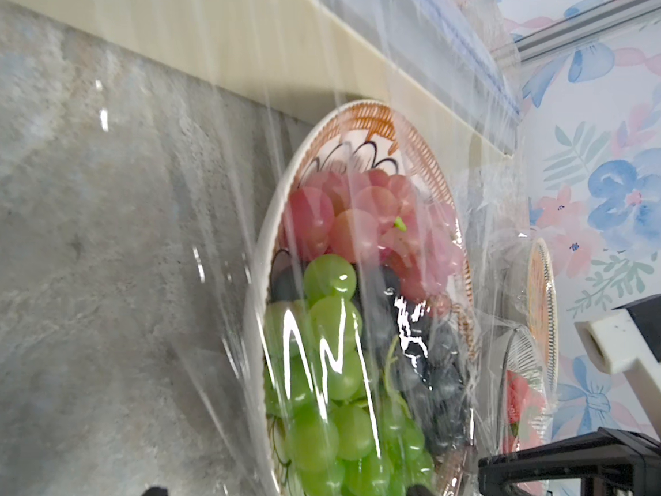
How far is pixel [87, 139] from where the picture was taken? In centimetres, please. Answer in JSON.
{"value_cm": 10.8}

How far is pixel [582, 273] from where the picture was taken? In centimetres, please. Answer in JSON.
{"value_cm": 70.0}

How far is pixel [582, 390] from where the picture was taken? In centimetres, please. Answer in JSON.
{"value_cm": 68.1}

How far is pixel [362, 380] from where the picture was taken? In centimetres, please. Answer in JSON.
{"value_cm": 13.5}

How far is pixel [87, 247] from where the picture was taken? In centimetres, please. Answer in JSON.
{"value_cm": 10.5}

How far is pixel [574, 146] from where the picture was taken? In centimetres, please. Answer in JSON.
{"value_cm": 72.6}

